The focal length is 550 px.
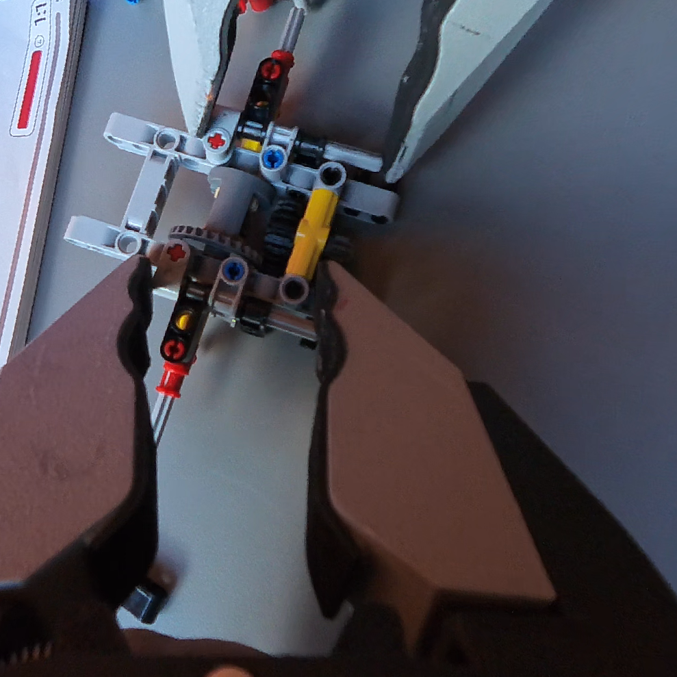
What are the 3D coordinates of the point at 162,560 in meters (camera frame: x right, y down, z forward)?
(-0.052, 0.063, 0.152)

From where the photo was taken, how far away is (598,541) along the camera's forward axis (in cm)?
7.7

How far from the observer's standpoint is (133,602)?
143mm

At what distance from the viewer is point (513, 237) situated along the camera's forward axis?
6.29 inches

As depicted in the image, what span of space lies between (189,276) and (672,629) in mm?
115

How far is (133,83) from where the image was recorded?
0.593ft

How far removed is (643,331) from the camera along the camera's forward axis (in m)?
0.153

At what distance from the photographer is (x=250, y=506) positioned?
0.502 feet

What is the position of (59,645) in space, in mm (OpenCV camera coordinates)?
(-30, 32, 54)

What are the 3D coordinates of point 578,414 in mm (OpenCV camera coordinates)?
(56, 18, 151)

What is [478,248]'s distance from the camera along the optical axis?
0.526 feet

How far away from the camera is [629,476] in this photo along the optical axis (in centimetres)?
14.8

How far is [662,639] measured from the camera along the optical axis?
0.221ft
